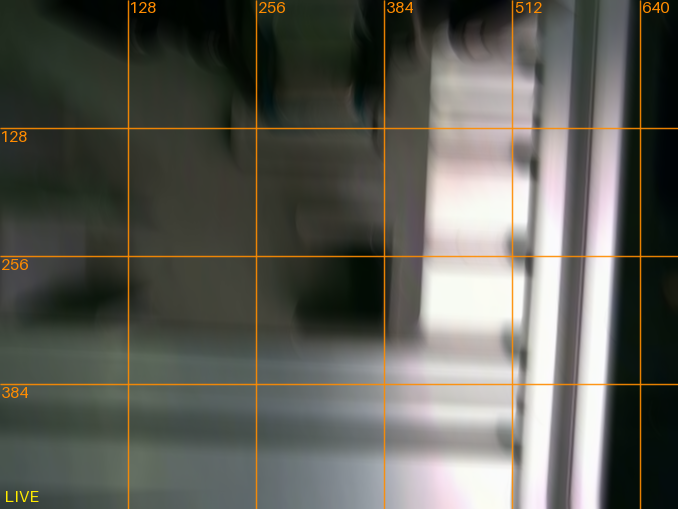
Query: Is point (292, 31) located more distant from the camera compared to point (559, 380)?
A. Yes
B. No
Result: B
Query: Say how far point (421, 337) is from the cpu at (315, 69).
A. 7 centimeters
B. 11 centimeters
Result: B
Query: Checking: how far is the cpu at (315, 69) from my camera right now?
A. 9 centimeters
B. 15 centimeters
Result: B
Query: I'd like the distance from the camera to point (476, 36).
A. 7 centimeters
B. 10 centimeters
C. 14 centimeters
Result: B
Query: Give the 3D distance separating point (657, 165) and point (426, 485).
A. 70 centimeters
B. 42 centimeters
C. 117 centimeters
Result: C
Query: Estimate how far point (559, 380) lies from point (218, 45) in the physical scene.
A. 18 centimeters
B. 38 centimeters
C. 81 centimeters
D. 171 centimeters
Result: A
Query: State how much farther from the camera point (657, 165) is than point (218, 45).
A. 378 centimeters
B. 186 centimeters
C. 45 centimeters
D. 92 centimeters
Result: D
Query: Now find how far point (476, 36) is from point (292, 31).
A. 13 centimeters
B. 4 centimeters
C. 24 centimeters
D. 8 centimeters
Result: D
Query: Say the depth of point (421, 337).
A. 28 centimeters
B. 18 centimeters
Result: B
